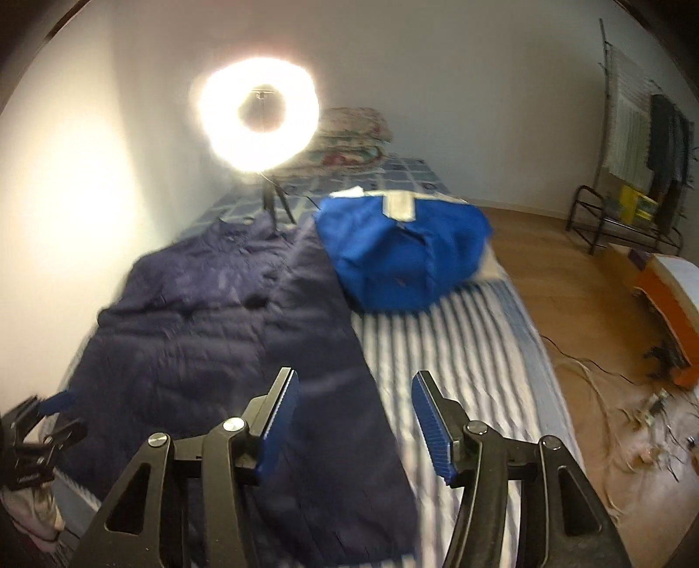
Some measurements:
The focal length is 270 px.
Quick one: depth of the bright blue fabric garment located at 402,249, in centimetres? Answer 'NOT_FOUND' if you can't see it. The distance from the camera to the bright blue fabric garment located at 402,249 is 42.8 centimeters.
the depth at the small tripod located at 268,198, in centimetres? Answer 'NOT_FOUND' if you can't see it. Relative to the camera, the small tripod located at 268,198 sits at a depth of 64.5 centimeters.
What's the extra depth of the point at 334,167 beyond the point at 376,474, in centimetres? The range offset of the point at 334,167 beyond the point at 376,474 is 89.1 centimeters.
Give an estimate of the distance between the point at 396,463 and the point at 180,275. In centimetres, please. Going straight from the point at 396,463 to the point at 180,275 covers 56.4 centimeters.
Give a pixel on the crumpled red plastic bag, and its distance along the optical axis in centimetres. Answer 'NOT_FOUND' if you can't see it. NOT_FOUND
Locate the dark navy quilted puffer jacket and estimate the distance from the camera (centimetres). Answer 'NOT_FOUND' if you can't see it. 210,332, 39.4 centimeters
